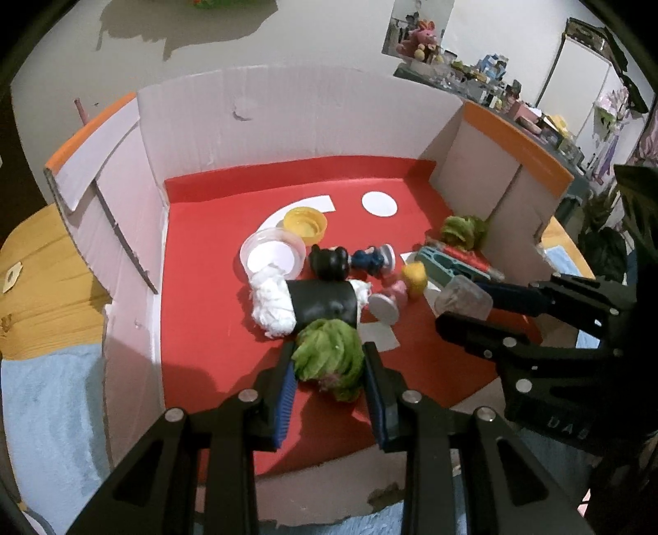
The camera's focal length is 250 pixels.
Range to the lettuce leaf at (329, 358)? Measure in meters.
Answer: 0.102 meters.
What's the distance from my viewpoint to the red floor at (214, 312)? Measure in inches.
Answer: 5.3 inches.
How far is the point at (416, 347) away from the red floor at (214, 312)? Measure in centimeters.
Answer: 12.1 centimeters.
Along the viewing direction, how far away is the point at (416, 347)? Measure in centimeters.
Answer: 14.1 centimeters.
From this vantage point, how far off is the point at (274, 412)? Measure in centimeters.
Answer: 7.1 centimeters.
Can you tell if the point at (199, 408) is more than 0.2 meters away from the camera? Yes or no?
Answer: No.
